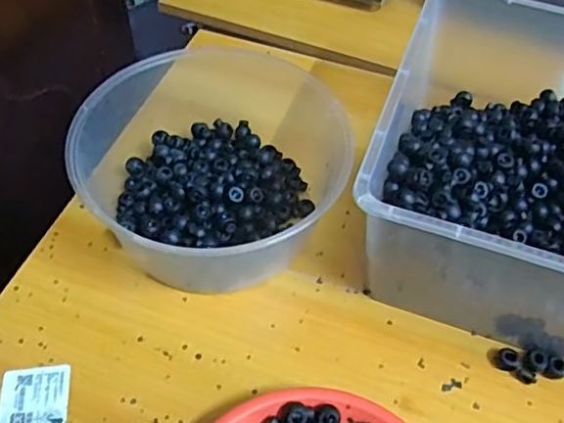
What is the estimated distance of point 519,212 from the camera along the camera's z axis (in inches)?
20.86

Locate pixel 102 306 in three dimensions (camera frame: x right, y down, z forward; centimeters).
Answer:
(-15.1, 8.0, 50.5)

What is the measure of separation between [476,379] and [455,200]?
0.14 metres

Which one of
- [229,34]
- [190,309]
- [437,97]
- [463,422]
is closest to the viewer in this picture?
[463,422]

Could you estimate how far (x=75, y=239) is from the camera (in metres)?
0.54

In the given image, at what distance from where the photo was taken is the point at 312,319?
1.645 ft

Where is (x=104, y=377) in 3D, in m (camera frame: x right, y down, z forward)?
(-0.137, 0.128, 0.465)

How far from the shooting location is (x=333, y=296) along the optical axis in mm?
515

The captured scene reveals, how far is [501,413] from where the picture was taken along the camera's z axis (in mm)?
459

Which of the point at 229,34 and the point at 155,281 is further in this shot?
the point at 229,34

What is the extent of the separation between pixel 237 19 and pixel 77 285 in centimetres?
39.7

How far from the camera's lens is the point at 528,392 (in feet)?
1.53

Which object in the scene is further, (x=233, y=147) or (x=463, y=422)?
(x=233, y=147)

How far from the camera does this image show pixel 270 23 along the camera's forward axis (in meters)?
0.75

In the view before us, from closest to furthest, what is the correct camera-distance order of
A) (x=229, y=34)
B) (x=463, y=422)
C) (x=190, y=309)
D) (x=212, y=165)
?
(x=463, y=422) < (x=190, y=309) < (x=212, y=165) < (x=229, y=34)

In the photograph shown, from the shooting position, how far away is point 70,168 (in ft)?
1.51

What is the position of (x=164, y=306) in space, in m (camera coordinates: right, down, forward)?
(-0.098, 0.080, 0.505)

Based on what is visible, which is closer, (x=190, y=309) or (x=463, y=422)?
(x=463, y=422)

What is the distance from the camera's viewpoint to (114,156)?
601 mm

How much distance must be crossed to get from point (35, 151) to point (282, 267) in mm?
314

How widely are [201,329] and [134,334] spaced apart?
0.176ft

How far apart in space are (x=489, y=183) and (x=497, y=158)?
31 mm

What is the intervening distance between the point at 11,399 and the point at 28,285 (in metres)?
0.10
